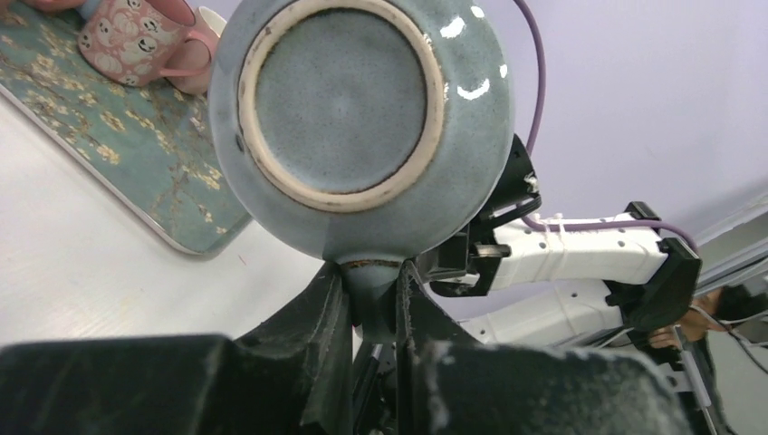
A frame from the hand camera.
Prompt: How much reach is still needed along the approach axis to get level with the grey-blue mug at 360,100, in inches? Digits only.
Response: 0.4

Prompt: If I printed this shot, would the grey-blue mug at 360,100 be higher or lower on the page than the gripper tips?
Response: Higher.

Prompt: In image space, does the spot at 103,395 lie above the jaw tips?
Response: No.

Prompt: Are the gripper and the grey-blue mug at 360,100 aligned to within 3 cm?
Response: No.

